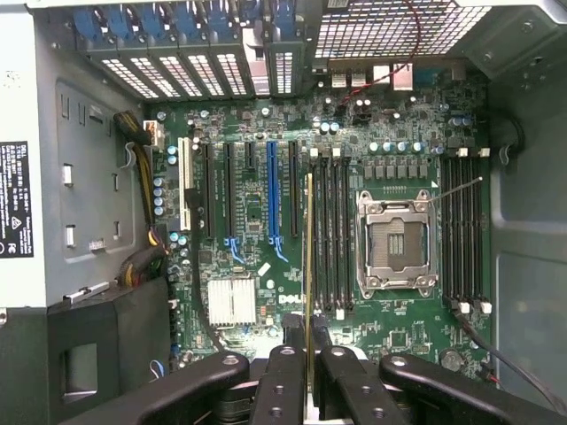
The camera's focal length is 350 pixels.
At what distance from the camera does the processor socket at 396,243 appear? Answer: ~33.2cm
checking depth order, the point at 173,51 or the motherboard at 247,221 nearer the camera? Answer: the point at 173,51
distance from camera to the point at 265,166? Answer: ~33.4cm
